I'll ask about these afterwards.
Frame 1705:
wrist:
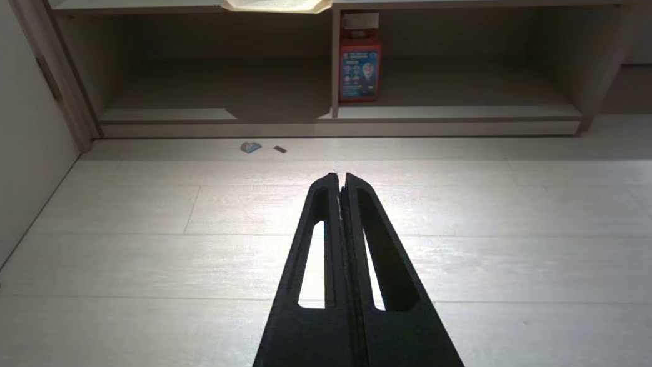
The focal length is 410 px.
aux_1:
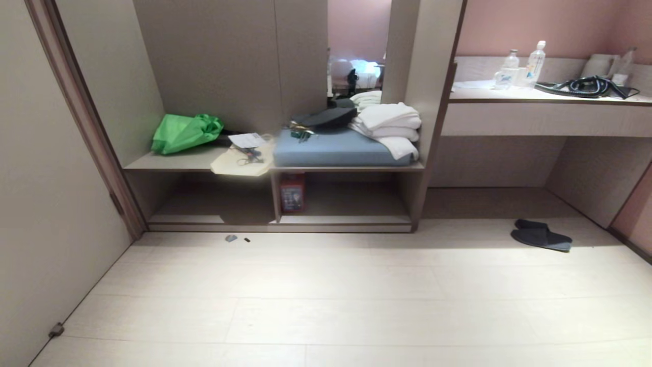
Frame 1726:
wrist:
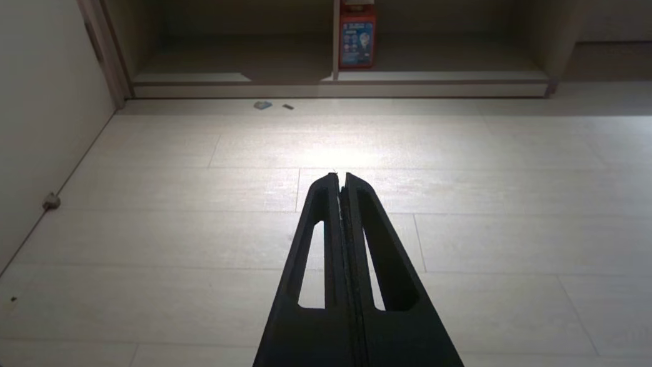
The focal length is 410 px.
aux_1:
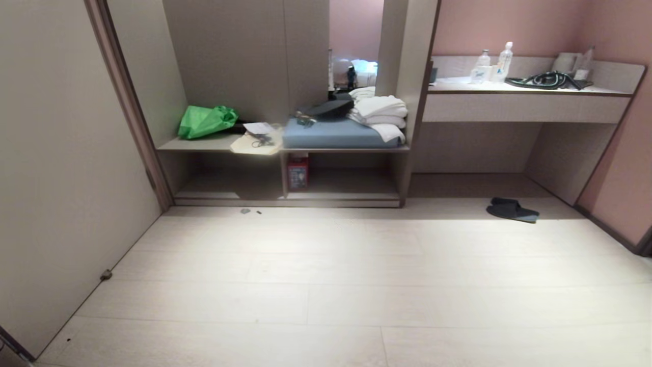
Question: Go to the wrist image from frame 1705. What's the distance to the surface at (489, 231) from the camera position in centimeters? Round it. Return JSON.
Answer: {"value_cm": 104}

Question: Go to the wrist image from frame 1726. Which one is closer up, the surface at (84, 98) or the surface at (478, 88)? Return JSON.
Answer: {"value": "surface at (84, 98)"}

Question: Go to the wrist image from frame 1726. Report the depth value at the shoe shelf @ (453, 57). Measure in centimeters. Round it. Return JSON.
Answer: {"value_cm": 168}

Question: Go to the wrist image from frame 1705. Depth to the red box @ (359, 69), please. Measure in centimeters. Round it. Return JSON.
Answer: {"value_cm": 132}

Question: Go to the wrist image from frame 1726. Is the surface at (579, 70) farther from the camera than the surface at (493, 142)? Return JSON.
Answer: {"value": true}

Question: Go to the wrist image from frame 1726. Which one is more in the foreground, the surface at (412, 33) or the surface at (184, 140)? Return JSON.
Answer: {"value": "surface at (184, 140)"}

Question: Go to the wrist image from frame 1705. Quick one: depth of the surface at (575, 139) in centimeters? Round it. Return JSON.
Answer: {"value_cm": 136}

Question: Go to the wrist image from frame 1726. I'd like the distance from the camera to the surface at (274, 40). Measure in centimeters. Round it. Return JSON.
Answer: {"value_cm": 182}

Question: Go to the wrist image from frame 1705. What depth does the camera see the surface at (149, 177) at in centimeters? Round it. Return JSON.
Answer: {"value_cm": 119}

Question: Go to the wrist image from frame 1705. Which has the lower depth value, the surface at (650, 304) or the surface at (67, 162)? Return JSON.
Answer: {"value": "surface at (650, 304)"}

